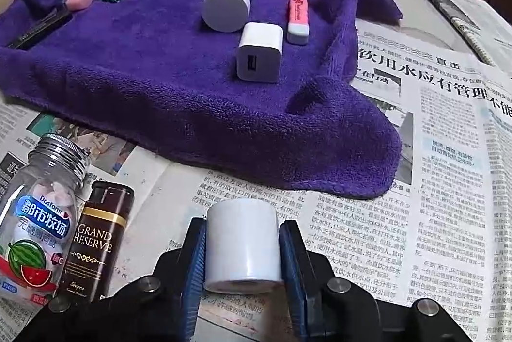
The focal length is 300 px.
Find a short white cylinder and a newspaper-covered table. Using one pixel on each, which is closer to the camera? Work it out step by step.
Short white cylinder: at (243, 244), depth: about 10.0 cm
Newspaper-covered table: at (480, 161), depth: about 15.2 cm
Comparison: 10.0 < 15.2
Closer to the camera: short white cylinder
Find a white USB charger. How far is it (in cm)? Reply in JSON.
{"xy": [259, 53], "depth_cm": 16.6}
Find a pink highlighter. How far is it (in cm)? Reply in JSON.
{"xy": [298, 17], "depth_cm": 21.3}
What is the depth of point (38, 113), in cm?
17.3
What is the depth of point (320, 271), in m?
0.086
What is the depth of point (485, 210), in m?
0.132
